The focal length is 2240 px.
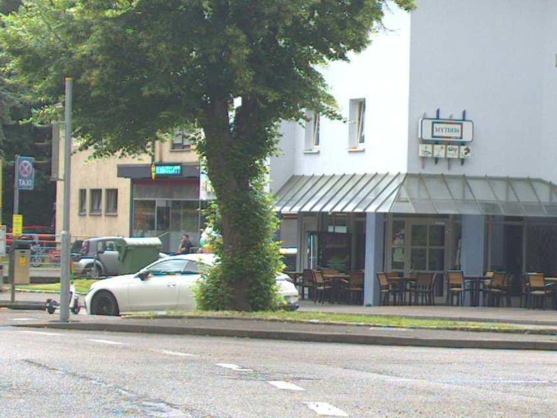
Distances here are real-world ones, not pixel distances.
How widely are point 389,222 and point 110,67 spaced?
20.6 m

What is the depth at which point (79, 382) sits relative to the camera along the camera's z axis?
21730 mm

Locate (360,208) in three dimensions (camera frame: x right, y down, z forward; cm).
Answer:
(211, -2, 5764)

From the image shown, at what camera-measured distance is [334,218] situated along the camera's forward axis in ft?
216

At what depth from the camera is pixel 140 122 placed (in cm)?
3875

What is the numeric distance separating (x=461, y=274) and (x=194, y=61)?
23.9 metres

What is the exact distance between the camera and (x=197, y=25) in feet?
123

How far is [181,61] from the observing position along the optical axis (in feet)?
129

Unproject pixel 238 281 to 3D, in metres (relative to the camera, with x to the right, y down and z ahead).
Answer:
(-0.68, 1.25, 39.03)

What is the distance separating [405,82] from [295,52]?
18.7 meters

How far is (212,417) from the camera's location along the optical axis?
1807 centimetres

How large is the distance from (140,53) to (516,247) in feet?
96.4

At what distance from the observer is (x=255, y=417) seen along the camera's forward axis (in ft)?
59.2

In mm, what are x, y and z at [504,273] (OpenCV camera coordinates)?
(5571, 1590, 55124)

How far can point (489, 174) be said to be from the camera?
2248 inches

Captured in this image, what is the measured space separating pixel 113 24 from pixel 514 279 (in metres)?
19.0

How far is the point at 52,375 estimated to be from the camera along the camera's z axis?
74.6 ft

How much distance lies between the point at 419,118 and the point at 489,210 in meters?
2.99
